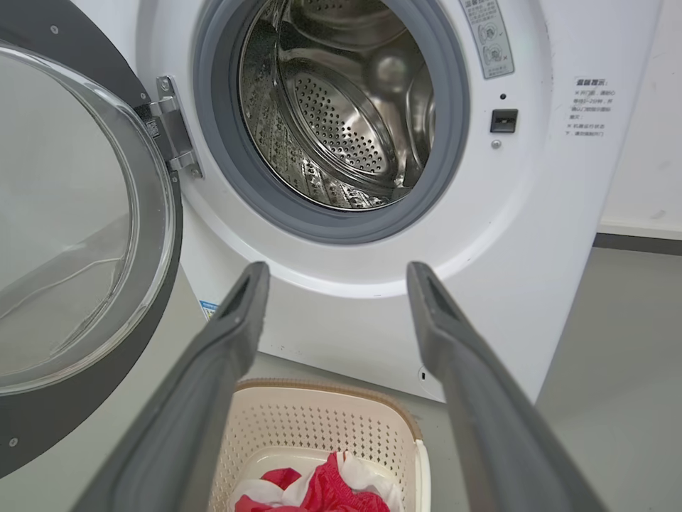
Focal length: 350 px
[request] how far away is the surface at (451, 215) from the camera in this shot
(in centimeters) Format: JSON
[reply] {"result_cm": 41.5}
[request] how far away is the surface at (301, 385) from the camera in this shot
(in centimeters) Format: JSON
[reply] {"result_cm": 51.1}
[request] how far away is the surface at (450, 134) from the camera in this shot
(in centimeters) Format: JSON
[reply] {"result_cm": 36.2}
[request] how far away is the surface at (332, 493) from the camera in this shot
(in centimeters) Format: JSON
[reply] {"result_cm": 45.9}
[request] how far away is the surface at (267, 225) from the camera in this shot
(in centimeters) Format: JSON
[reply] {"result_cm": 53.4}
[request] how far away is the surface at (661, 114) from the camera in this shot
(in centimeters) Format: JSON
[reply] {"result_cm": 74.2}
